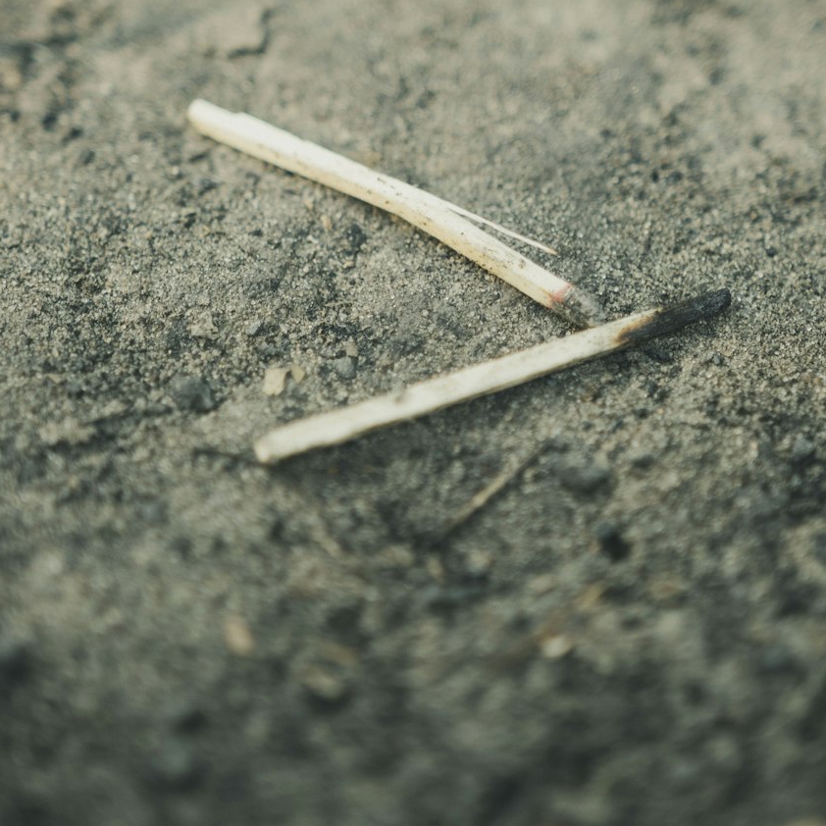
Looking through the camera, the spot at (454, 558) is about 9 centimetres away.
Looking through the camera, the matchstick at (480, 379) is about 9 centimetres away.
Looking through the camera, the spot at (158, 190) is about 11 centimetres away.
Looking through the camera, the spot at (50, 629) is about 8 centimetres away.
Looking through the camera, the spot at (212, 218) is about 11 centimetres away.
